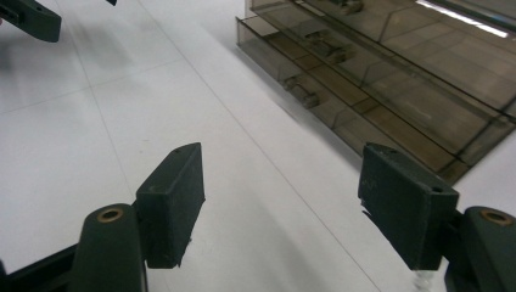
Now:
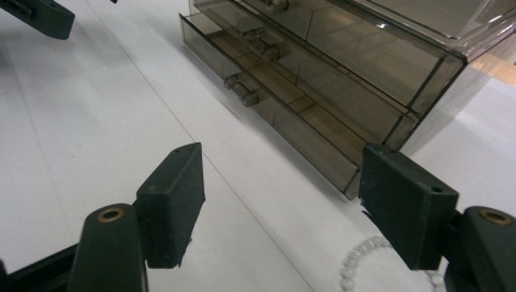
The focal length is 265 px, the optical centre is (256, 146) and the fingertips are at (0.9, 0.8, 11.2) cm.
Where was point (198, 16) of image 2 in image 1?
[255, 19]
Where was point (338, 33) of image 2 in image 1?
[418, 34]
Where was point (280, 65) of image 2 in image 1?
[342, 67]
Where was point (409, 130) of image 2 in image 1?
[500, 135]
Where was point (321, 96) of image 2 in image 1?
[388, 98]
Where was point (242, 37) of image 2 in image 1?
[305, 39]
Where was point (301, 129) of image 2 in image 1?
[365, 132]
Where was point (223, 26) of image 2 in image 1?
[280, 28]
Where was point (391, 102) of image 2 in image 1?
[477, 105]
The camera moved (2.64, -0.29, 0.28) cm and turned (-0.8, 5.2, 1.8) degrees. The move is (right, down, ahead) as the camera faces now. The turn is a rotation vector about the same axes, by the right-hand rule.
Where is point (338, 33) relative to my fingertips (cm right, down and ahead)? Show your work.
Same point in image 1: (418, 34)
Lens distortion: small
Corrected for the turn = (418, 34) rotated by (0.8, -5.2, -1.8) degrees = (384, 31)
Parallax in x = 384 − 338 = 46 px
Pixels from centre = 384 − 256 = 128 px
Depth = (focal length × move right − pixels from centre × move ahead) ÷ parallax = (265 × 2.64 − 128 × 0.28) ÷ 46 = (699.6 − 35.84) ÷ 46 = 663.76 ÷ 46 = 14.4 cm
Right of the camera = (x − centre x) × depth ÷ focal length = (338 − 256) × 14.4 ÷ 265 = 4.5 cm
Down from the camera = (y − centre y) × depth ÷ focal length = (33 − 146) × 14.4 ÷ 265 = -6.1 cm
Offset = (right, down, depth) − fingertips = (4.5, -6.1, 14.4) − (0.9, 0.8, 11.2) = (3.6, -6.9, 3.2) cm
Between the fingers? no
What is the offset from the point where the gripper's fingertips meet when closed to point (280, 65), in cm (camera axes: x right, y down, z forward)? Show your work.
Same point in image 1: (342, 67)
Lens distortion: small
Corrected for the turn = (342, 67) rotated by (0.8, -5.2, -1.8) degrees = (314, 63)
Parallax in x = 314 − 280 = 34 px
Pixels from centre = 314 − 256 = 58 px
Depth = (focal length × move right − pixels from centre × move ahead) ÷ parallax = (265 × 2.64 − 58 × 0.28) ÷ 34 = (699.6 − 16.24) ÷ 34 = 683.36 ÷ 34 = 20.1 cm
Right of the camera = (x − centre x) × depth ÷ focal length = (280 − 256) × 20.1 ÷ 265 = 1.8 cm
Down from the camera = (y − centre y) × depth ÷ focal length = (65 − 146) × 20.1 ÷ 265 = -6.1 cm
Offset = (right, down, depth) − fingertips = (1.8, -6.1, 20.1) − (0.9, 0.8, 11.2) = (0.9, -6.9, 8.9) cm
Between the fingers? no
